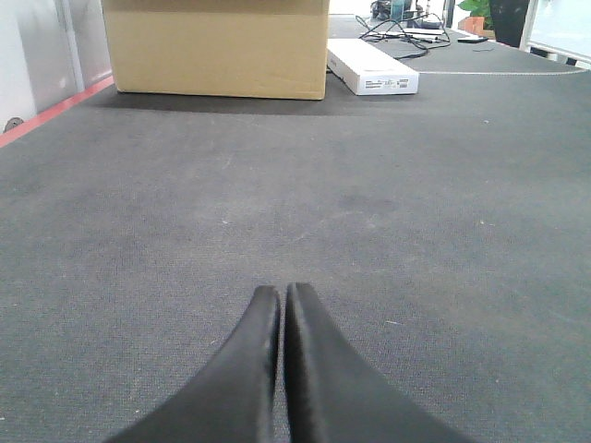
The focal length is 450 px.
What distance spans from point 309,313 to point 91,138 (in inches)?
28.99

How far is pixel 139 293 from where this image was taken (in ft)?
1.271

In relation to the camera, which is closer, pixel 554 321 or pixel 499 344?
pixel 499 344

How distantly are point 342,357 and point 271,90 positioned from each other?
37.17 inches

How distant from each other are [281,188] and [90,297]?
271 millimetres

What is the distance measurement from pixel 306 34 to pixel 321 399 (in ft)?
3.067

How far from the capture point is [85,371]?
313 millimetres

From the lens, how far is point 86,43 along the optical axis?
1140 mm

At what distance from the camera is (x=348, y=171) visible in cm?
63.5

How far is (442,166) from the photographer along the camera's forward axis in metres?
0.652

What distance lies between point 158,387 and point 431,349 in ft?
0.631

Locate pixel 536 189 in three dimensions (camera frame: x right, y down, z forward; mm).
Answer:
(317, -15, 583)

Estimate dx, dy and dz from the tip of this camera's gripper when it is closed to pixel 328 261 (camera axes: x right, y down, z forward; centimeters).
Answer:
(4.1, 2.7, 31.2)

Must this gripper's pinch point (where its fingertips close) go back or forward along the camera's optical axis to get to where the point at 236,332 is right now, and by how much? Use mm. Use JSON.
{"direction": "back", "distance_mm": 32}

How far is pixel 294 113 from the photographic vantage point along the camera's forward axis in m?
0.892

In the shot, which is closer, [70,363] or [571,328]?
[70,363]

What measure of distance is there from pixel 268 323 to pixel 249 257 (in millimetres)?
347

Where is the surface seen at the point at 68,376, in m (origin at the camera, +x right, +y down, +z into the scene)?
(-0.145, 0.117, 0.309)

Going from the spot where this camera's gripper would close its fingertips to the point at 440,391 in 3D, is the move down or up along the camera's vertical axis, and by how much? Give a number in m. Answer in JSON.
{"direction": "down", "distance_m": 0.094}

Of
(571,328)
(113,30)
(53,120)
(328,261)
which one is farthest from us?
(113,30)

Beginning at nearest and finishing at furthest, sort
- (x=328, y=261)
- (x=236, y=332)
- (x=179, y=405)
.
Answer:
(x=179, y=405) → (x=236, y=332) → (x=328, y=261)

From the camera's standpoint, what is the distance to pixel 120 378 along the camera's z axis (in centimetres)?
30.7

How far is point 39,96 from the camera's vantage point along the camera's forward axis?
94.4 centimetres

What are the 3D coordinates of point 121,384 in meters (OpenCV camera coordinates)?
(-0.108, 0.121, 0.303)

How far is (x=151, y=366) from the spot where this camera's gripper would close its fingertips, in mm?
232

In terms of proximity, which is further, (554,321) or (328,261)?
(328,261)

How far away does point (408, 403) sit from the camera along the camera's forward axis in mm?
68
